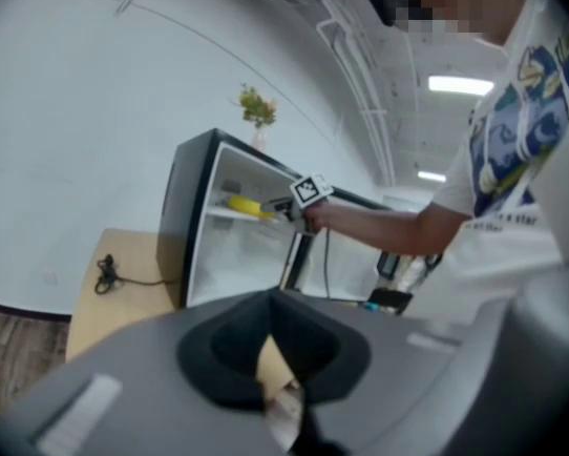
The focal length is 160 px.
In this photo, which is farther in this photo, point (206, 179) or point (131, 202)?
point (131, 202)

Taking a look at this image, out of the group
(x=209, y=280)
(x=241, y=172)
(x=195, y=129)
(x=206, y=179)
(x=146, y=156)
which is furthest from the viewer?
(x=195, y=129)

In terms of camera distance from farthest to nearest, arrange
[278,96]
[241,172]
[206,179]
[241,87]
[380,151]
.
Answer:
[380,151] → [278,96] → [241,87] → [241,172] → [206,179]

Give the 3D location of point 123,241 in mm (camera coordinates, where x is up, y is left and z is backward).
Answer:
(-84, 766, -543)

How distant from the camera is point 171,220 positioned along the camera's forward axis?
0.39m

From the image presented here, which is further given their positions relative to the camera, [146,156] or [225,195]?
[146,156]

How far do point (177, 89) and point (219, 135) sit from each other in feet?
2.93

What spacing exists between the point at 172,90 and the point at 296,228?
1.09 m

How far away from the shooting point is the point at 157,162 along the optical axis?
710mm

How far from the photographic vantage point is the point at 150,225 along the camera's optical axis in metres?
0.78

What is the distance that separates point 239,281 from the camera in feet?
1.89

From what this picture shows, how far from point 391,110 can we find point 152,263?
4568 millimetres

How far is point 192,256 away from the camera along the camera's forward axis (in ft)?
1.04

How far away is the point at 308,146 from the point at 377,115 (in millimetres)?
1423

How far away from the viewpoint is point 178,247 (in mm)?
328

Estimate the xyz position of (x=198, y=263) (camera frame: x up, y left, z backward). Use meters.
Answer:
(-0.138, 0.317, -0.540)

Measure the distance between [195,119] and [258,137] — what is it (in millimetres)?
661

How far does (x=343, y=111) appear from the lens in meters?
2.23

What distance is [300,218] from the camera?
16.49 inches

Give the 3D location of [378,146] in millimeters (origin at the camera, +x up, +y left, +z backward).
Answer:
(1593, -1941, -2755)

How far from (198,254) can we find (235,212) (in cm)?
24.2

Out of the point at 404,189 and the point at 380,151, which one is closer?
the point at 380,151

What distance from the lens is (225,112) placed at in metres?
0.92
